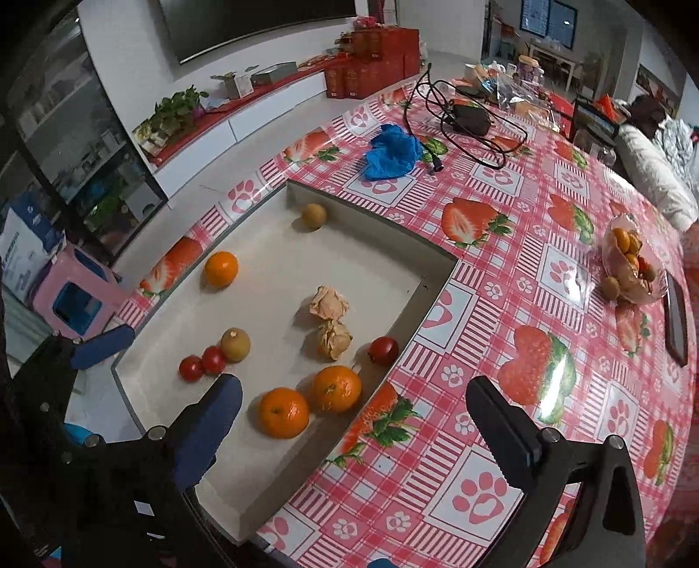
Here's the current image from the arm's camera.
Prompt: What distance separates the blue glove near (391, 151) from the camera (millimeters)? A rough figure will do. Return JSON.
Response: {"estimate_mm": 332}

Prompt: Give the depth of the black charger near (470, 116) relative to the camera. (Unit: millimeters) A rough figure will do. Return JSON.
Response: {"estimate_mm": 344}

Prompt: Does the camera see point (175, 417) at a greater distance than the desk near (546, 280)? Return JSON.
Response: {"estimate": false}

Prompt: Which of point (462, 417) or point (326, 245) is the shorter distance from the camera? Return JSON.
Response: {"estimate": "point (462, 417)"}

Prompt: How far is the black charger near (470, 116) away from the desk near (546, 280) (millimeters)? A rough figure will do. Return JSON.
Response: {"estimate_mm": 307}

